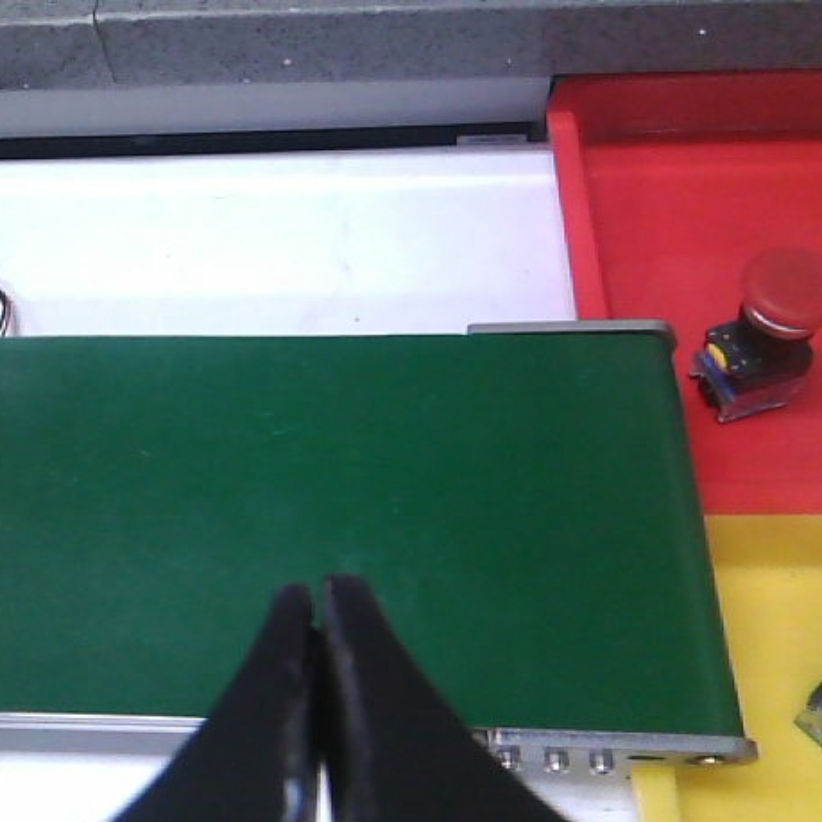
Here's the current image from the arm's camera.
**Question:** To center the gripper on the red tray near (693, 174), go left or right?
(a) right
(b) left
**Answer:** (a) right

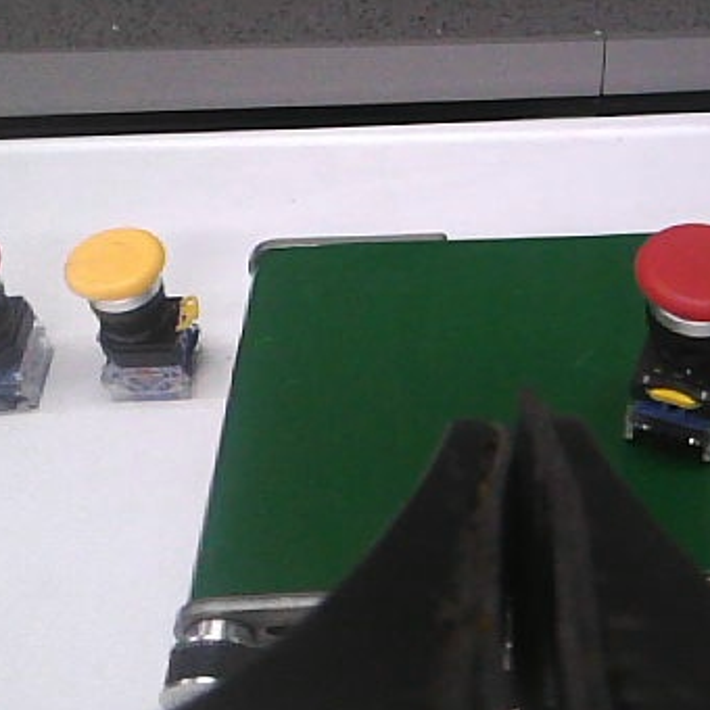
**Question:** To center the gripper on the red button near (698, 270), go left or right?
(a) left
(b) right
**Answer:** (b) right

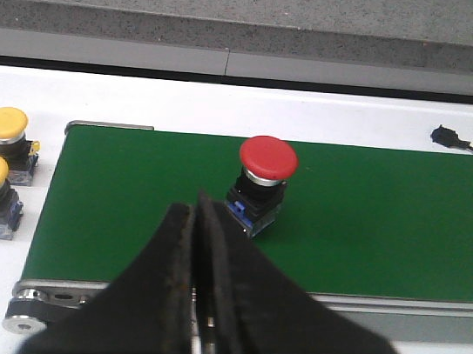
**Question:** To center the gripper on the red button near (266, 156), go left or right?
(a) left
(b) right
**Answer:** (b) right

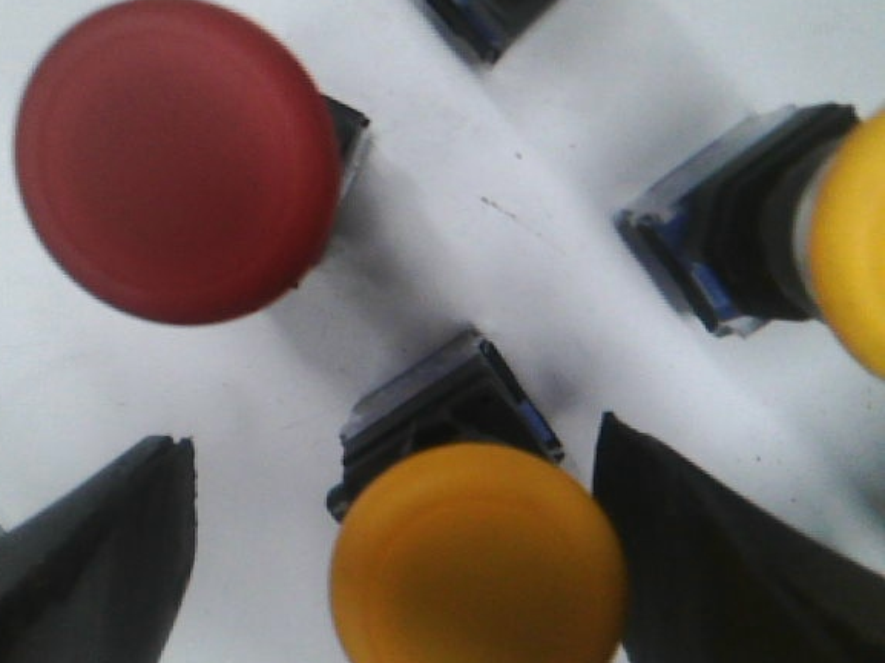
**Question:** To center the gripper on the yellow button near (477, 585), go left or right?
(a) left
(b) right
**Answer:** (b) right

